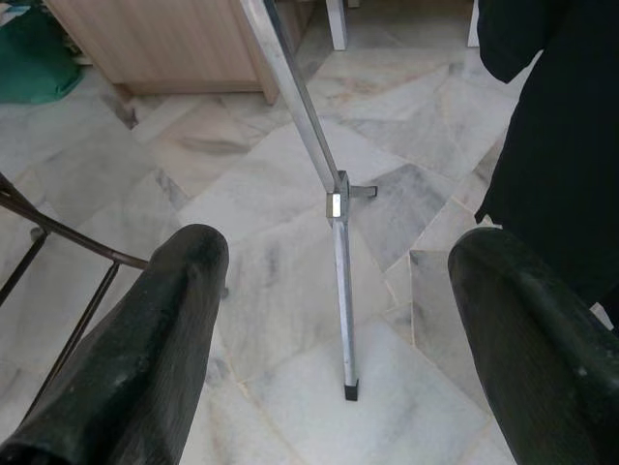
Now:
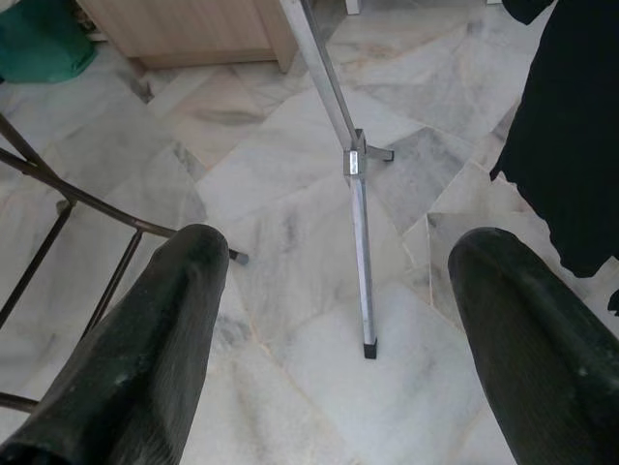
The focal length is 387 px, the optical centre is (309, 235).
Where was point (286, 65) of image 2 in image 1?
[272, 97]
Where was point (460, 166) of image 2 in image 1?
[442, 203]
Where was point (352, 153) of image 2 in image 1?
[335, 195]
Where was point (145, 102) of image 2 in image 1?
[129, 127]
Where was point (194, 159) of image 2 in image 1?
[177, 188]
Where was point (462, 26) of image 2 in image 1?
[444, 66]
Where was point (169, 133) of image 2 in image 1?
[152, 160]
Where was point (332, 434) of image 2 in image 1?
out of view
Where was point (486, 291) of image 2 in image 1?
on the gripper
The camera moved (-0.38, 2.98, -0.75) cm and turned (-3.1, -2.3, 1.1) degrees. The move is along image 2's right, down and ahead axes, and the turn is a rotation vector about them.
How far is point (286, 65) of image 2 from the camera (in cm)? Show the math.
In image 1: (272, 97)
Lens distortion: small
Without the rotation = (272, 97) rotated by (3.1, 2.3, -1.1) degrees = (284, 74)
Disparity in y = 74 − 65 = 9 px, too small to triangulate
Depth by eye ≈ 110.2 cm
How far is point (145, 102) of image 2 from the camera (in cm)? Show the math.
In image 1: (129, 127)
Lens distortion: small
Without the rotation = (129, 127) rotated by (3.1, 2.3, -1.1) degrees = (143, 110)
Disparity in y = 110 − 102 = 8 px, too small to triangulate
Depth by eye ≈ 121.8 cm
